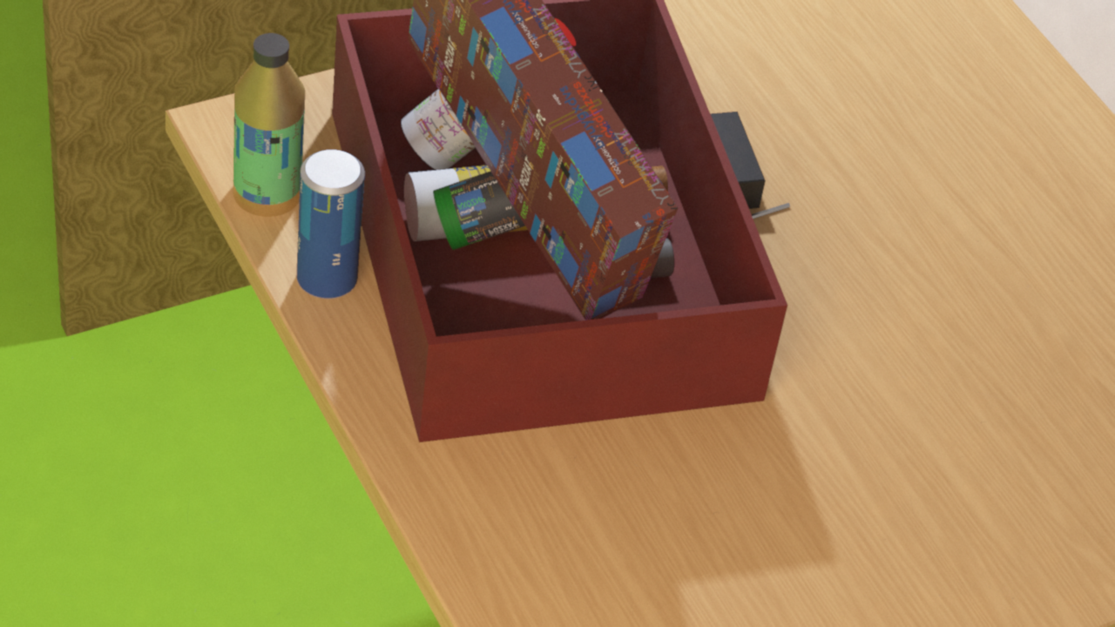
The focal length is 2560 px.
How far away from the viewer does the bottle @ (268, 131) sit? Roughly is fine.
Close to 219 cm.
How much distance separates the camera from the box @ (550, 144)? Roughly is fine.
Somewhere near 199 cm.
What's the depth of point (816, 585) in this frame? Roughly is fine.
It's 205 cm away.
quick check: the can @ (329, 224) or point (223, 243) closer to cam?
The can @ (329, 224) is nearer.
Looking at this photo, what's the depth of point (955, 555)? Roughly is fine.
Approximately 209 cm.
